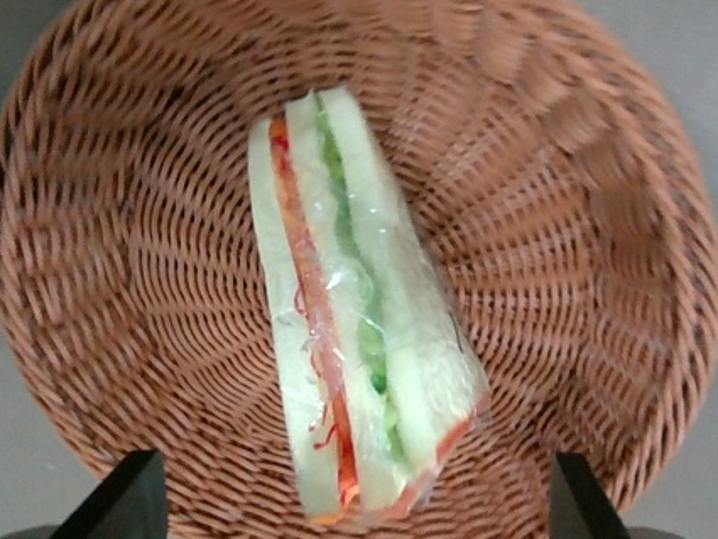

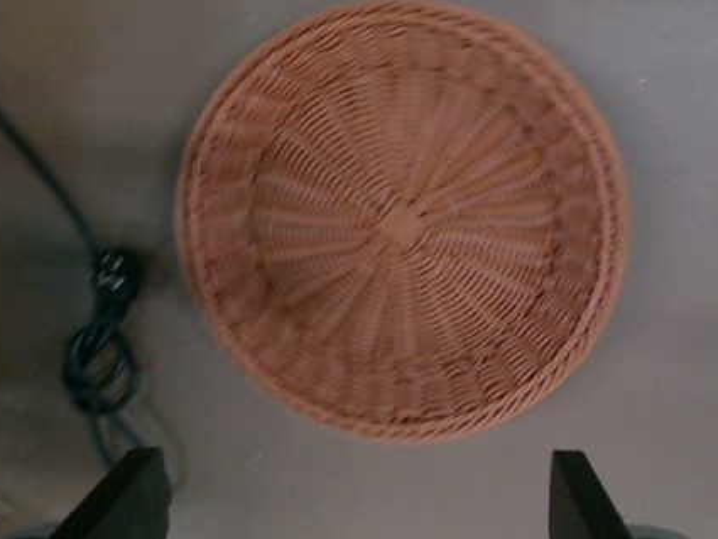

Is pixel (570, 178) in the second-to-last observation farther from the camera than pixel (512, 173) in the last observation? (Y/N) N
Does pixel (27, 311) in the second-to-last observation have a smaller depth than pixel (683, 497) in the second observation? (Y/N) Y
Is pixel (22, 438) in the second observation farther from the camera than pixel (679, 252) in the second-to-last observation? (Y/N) Y
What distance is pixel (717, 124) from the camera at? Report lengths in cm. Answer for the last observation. 42 centimetres
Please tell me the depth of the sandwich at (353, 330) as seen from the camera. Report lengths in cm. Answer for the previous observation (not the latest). 21 centimetres
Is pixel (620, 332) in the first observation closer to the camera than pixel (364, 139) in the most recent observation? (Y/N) Y
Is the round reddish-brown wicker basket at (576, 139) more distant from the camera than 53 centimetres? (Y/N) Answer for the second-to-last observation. N
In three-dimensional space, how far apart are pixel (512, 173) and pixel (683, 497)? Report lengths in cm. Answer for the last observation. 30 centimetres
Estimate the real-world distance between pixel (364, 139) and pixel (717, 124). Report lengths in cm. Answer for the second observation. 24 centimetres
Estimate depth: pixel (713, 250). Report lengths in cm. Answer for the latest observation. 44 centimetres
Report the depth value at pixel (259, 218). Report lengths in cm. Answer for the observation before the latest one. 24 centimetres
